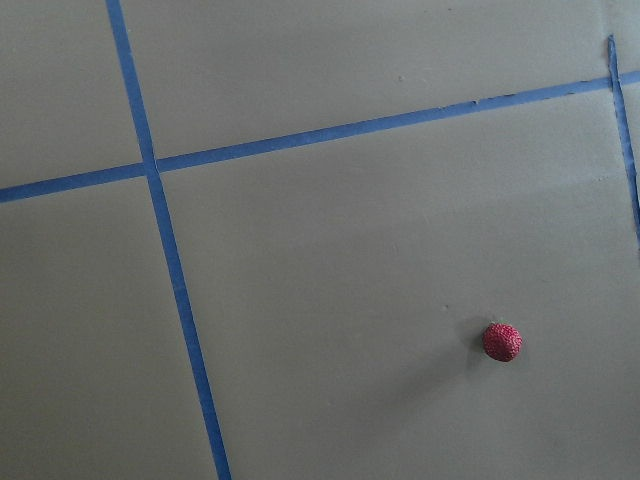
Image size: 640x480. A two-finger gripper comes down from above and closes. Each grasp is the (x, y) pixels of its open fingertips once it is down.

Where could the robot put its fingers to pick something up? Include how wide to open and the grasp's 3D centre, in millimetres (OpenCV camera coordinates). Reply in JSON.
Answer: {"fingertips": [[480, 382], [511, 297]], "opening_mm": 75, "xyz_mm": [146, 81, 386]}

